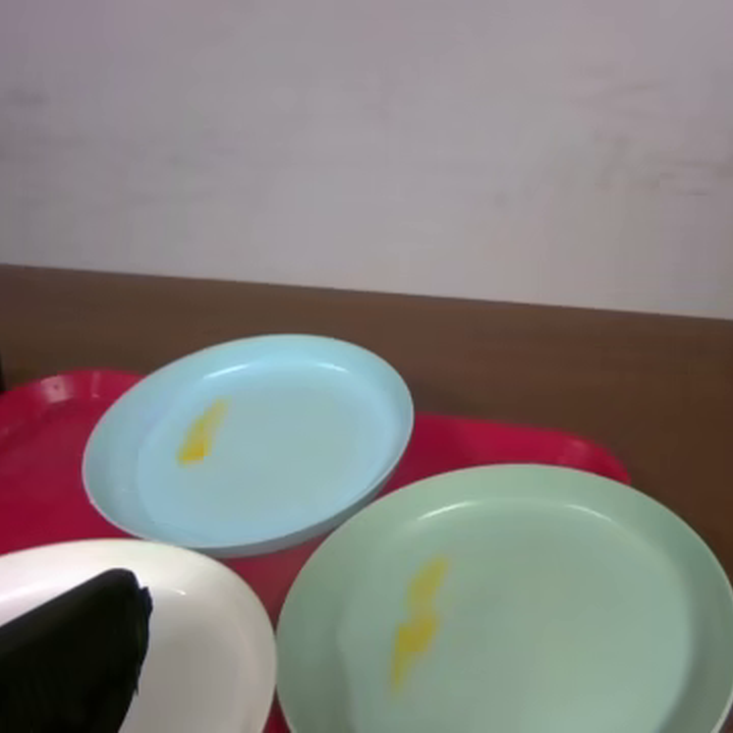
<question>Does the left side of the frame lie nearer to the mint green plate at (512, 603) than the right side does?</question>
<answer>No.</answer>
<question>Is the strip of image to the left of the mint green plate at (512, 603) narrower than the strip to its right?</question>
<answer>No.</answer>
